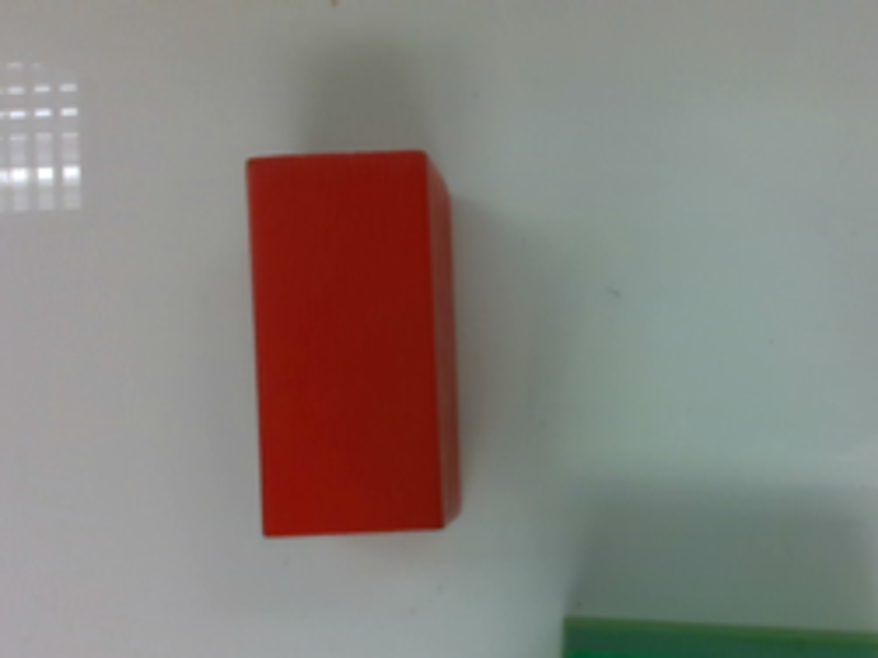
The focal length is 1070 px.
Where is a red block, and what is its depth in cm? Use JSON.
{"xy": [351, 229], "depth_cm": 16.6}
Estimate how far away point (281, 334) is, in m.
0.17
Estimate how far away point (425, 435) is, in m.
0.17
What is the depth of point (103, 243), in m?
0.20
